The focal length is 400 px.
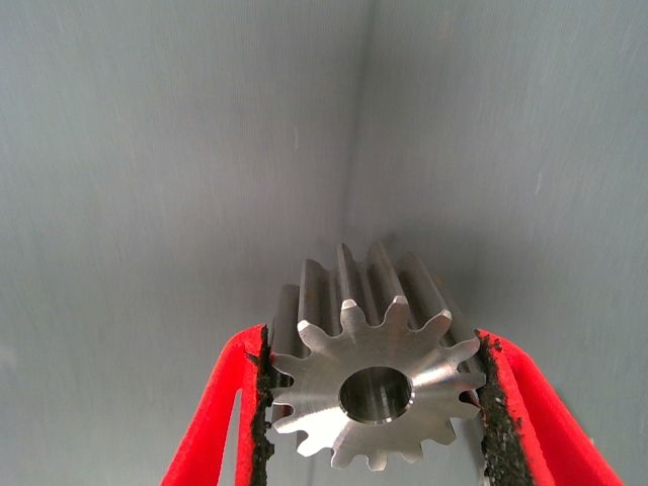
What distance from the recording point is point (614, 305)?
0.14 meters

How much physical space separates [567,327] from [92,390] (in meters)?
0.19

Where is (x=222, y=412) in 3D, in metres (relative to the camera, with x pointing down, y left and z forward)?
(0.030, 0.020, 0.072)

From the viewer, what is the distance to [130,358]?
15.5 centimetres

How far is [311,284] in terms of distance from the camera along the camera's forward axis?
9.3 cm

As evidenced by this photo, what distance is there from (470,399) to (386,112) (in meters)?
0.08

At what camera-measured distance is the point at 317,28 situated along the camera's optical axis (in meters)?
0.11

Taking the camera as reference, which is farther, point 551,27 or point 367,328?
point 551,27

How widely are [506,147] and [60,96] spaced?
0.13 meters

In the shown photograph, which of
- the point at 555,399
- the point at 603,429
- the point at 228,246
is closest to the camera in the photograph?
the point at 555,399

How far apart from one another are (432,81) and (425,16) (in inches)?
0.66

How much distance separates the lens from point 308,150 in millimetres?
121

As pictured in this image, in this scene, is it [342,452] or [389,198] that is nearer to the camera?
[342,452]

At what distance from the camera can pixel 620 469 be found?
0.18m

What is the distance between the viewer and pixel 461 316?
8.4 centimetres

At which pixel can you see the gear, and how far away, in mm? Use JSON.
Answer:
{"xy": [374, 390], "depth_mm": 87}

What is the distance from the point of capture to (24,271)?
5.46 inches

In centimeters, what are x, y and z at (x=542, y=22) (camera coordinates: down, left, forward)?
(-6.3, -5.9, 10.8)
